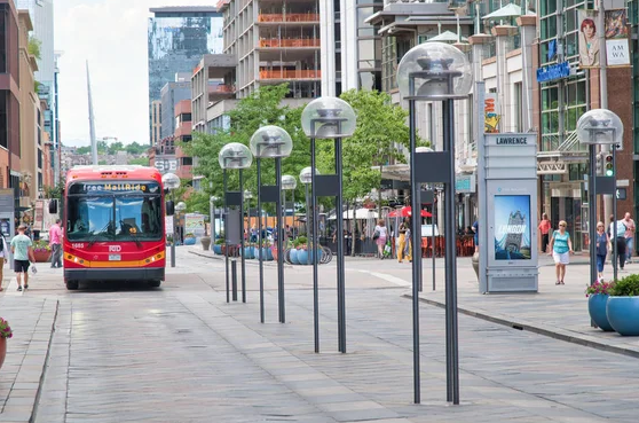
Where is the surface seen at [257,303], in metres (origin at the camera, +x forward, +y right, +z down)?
(28.56, -1.32, 1.94)

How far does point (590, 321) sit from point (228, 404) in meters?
10.2

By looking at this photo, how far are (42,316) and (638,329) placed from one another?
11.2m

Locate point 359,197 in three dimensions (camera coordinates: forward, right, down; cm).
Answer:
(6976, 204, -71)

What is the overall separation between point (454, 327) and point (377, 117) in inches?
2185

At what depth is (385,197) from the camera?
79.2 meters

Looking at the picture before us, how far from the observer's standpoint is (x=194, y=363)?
16469mm

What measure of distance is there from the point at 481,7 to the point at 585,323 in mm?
48097

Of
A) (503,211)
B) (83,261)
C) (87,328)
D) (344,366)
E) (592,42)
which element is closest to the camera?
(344,366)

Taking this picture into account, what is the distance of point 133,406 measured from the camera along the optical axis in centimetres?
1250

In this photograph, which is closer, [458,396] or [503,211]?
[458,396]

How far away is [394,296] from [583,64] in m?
22.7

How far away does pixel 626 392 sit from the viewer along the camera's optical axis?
42.6 feet

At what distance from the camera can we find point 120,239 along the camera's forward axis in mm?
35128

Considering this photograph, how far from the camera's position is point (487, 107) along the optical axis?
197 ft

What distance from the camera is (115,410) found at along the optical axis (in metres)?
12.2

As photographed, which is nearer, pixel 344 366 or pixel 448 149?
pixel 448 149

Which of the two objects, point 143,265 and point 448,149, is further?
point 143,265

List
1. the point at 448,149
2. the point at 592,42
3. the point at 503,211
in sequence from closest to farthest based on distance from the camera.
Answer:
1. the point at 448,149
2. the point at 503,211
3. the point at 592,42

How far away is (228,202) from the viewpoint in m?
27.4

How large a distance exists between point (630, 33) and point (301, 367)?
38.2 m

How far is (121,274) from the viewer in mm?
34843

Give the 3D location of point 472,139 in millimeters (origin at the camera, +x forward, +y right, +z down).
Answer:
(67493, 7633, -3602)
